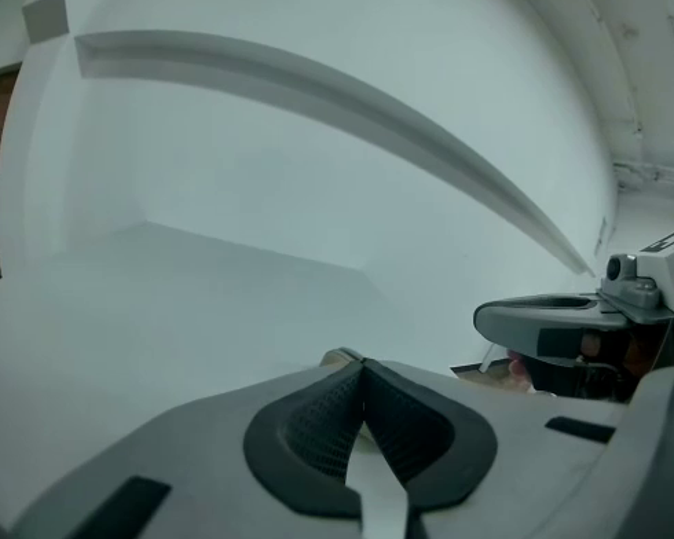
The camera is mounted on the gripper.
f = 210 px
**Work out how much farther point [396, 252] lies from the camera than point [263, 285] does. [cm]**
About 47.4 cm further away.

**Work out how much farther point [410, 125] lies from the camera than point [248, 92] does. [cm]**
About 16.2 cm further away.

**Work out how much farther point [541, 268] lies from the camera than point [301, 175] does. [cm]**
About 71.0 cm further away.

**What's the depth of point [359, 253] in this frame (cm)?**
Depth: 105.9 cm.

